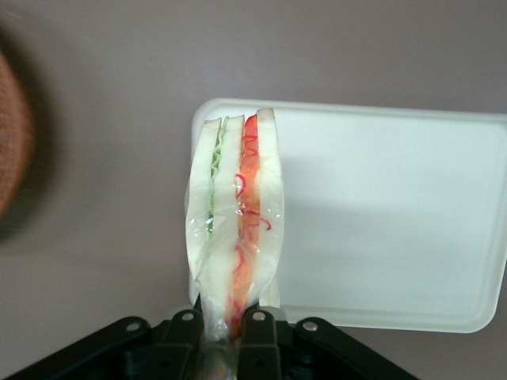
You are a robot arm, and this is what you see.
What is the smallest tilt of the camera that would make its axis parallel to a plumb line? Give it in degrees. 9°
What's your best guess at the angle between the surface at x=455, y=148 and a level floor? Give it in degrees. 0°
